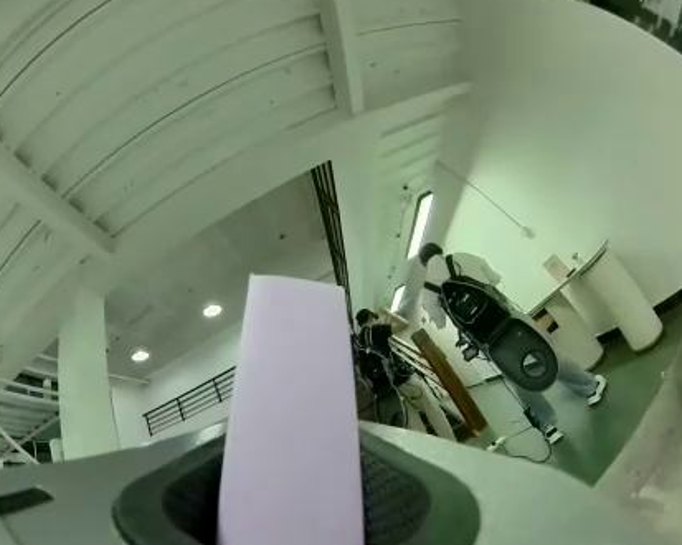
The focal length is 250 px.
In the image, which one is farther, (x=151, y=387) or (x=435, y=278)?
(x=151, y=387)

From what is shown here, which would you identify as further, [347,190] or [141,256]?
[347,190]

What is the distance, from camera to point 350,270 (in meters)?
4.14

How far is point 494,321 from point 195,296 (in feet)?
23.11

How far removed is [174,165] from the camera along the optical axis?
1.39 metres

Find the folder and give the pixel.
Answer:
(291,413)

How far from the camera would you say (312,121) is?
1.71m

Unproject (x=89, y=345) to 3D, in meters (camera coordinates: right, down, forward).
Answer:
(-1.606, 0.445, 1.074)

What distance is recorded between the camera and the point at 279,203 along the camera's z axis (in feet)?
20.21

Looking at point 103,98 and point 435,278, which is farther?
point 435,278

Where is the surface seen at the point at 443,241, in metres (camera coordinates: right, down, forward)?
(1.511, -0.460, 3.656)

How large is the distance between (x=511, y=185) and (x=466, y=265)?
4.258ft

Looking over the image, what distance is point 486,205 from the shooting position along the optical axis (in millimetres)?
2645

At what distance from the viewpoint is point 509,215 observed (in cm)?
243.0

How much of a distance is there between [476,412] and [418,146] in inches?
112.68

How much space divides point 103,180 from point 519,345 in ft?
8.92

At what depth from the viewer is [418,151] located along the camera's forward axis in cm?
263.1

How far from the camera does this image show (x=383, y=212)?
10.143 feet
